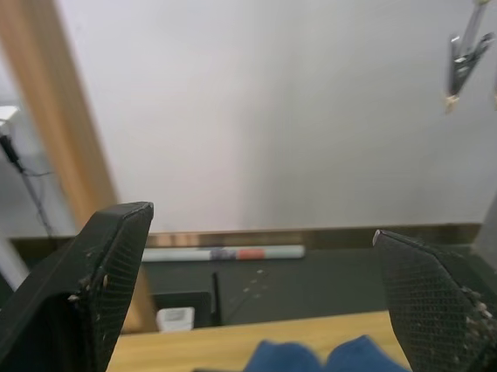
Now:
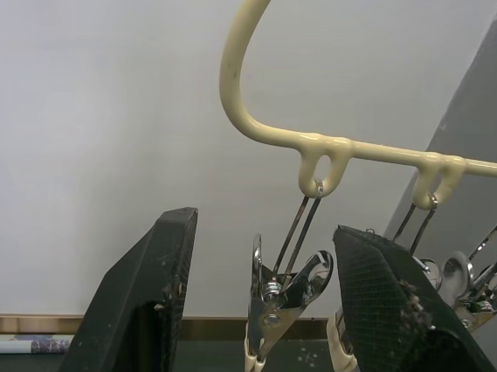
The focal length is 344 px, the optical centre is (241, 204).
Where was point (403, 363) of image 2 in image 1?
on the gripper
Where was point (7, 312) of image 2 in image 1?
[191, 230]
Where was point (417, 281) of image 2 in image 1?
on the gripper
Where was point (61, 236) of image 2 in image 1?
[222, 163]
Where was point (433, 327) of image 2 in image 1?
on the gripper
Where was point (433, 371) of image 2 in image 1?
on the gripper
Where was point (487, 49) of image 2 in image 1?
out of view
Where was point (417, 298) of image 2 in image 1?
on the gripper
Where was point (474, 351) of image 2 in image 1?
on the gripper
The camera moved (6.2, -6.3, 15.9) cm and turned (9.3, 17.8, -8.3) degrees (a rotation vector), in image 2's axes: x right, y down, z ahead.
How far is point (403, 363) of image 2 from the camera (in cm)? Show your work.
Match in image 1: it moves with the camera, so can't triangulate
Depth: about 6.5 cm
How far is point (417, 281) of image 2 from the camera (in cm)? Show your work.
Match in image 1: it moves with the camera, so can't triangulate
Depth: about 7.2 cm
